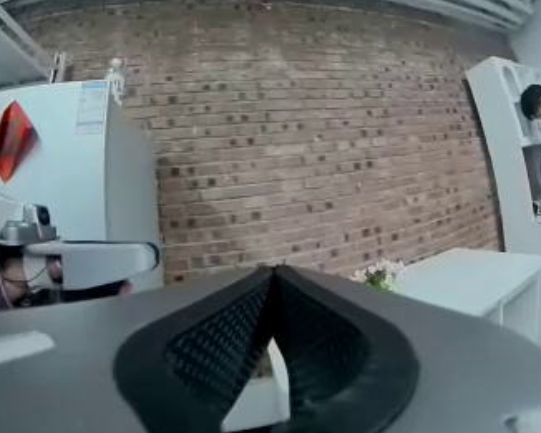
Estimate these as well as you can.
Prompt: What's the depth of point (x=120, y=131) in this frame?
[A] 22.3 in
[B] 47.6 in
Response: [A] 22.3 in

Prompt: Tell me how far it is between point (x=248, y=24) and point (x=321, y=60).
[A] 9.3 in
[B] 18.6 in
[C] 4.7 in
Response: [B] 18.6 in

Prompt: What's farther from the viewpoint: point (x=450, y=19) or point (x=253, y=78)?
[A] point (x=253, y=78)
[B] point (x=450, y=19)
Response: [B] point (x=450, y=19)

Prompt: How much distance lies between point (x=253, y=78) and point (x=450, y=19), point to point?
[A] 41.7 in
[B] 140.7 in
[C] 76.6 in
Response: [C] 76.6 in

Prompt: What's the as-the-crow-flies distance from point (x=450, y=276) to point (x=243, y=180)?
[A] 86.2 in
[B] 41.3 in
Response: [B] 41.3 in

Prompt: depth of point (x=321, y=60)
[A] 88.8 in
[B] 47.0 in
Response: [B] 47.0 in

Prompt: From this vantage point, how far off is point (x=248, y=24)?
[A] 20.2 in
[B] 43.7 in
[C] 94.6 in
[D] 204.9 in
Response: [B] 43.7 in

